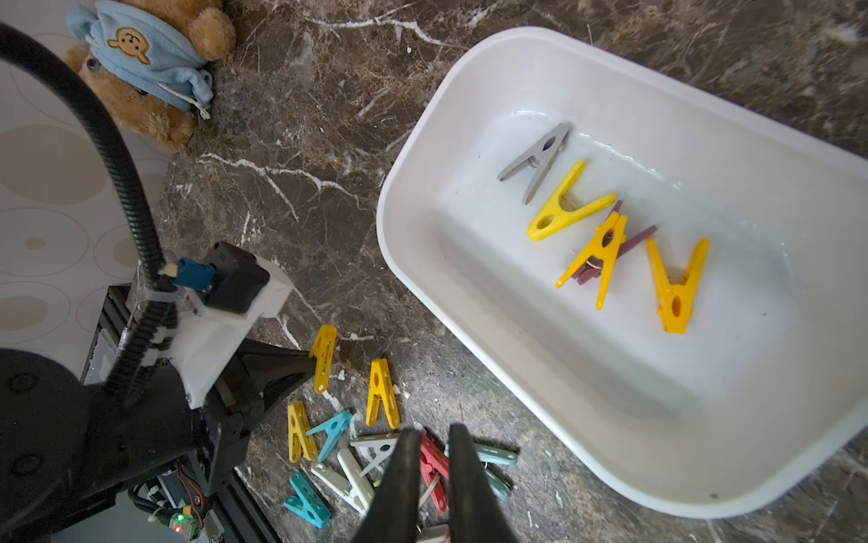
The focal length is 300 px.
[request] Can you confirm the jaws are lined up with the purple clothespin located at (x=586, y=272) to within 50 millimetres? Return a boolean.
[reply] false
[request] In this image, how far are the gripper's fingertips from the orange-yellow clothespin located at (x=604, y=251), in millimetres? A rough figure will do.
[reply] ~152 millimetres
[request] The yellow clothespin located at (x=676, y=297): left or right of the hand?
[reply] right
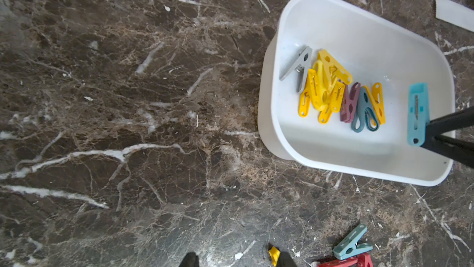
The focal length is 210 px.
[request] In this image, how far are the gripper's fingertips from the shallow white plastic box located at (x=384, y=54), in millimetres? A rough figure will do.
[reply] ~307 millimetres
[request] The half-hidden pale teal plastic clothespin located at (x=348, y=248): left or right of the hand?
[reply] right
